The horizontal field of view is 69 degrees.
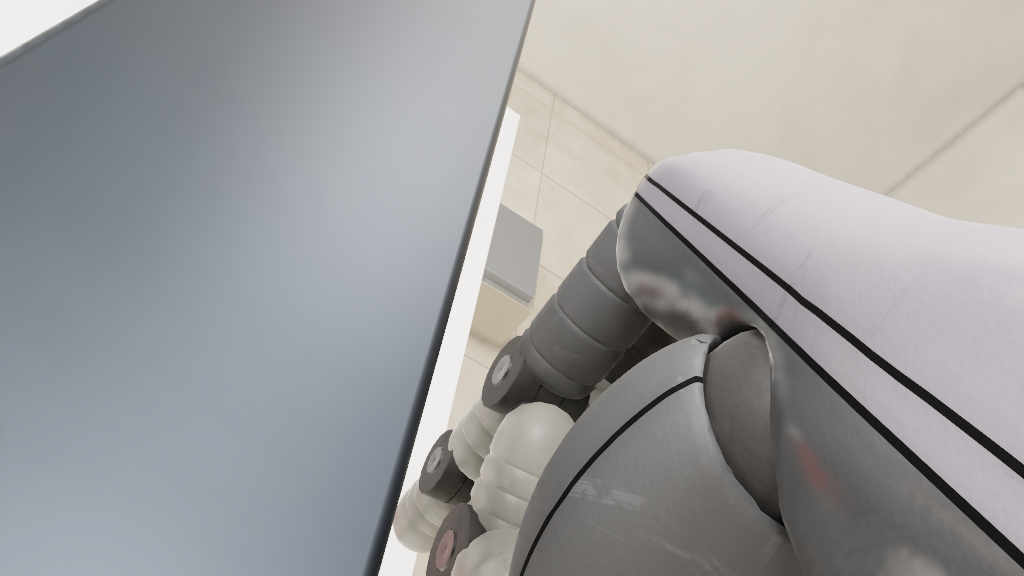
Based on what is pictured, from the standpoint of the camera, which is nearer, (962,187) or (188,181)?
(188,181)

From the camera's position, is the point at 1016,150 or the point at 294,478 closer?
the point at 294,478

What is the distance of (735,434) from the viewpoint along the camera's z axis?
0.074 metres

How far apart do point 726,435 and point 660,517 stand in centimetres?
1.1

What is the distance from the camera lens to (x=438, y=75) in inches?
4.77

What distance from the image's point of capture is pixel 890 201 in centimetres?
8.6

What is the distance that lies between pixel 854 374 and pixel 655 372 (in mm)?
24

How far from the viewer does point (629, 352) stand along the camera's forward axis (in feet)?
0.504

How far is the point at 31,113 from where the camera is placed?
6.9 cm

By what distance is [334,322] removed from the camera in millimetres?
74

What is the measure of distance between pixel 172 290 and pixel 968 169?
4.011m

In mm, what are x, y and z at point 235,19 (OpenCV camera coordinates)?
(-36, -35, 98)

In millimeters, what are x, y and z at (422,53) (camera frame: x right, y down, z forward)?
(-15, -39, 123)

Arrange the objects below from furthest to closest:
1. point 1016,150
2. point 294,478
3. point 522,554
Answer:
point 1016,150
point 522,554
point 294,478

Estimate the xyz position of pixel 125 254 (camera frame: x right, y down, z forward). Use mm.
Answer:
(-34, -3, 65)

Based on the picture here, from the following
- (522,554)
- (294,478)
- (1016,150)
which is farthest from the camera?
(1016,150)

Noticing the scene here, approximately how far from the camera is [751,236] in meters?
0.087

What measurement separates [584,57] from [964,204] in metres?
1.839

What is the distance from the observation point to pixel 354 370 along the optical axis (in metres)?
0.072

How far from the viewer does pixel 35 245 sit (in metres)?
0.061

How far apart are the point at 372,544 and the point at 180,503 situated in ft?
0.050

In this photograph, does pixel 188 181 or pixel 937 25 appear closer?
pixel 188 181

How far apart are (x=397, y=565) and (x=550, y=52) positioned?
3268mm
